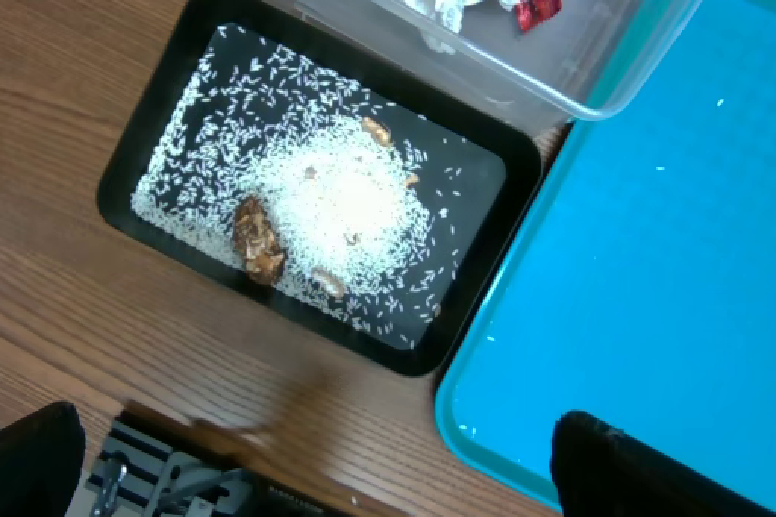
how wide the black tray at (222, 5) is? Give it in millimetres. around 197 millimetres
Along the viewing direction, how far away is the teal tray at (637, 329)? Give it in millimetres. around 370 millimetres
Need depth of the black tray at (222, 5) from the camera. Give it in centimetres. around 35.2 centimetres
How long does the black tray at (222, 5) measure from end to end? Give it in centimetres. around 28.3 centimetres
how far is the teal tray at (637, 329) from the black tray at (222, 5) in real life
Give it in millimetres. around 391 millimetres
